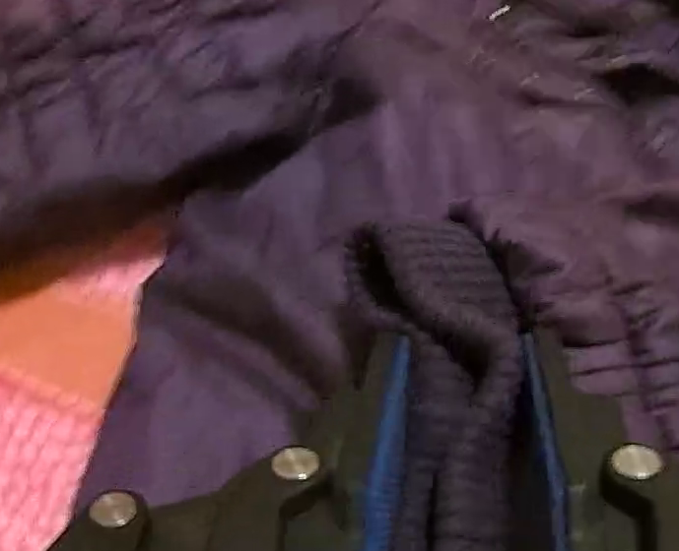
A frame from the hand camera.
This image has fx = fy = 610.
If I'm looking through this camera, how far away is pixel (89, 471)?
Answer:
11.6 cm, roughly.
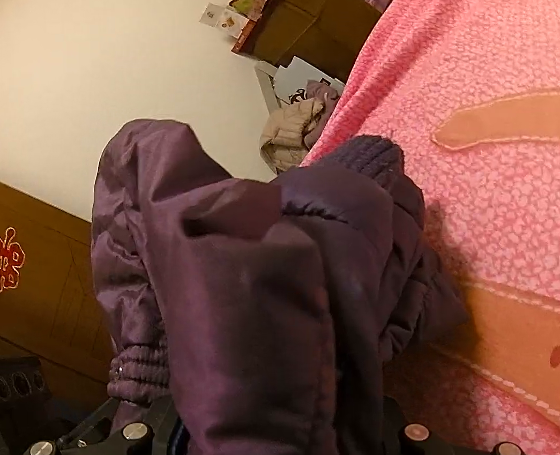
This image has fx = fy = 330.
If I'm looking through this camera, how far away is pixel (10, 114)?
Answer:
112.8 cm, roughly.
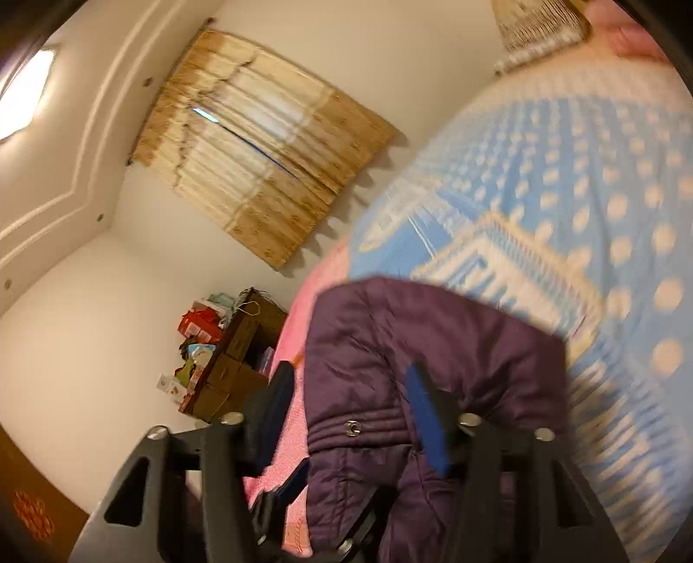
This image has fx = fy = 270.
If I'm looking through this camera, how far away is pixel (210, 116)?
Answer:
138.1 cm, roughly.
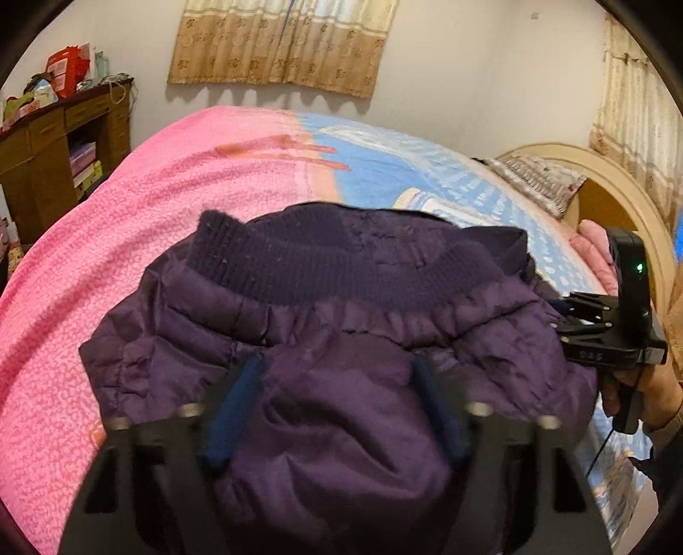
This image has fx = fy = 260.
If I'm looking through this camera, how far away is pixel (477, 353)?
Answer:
14.2 cm, roughly.
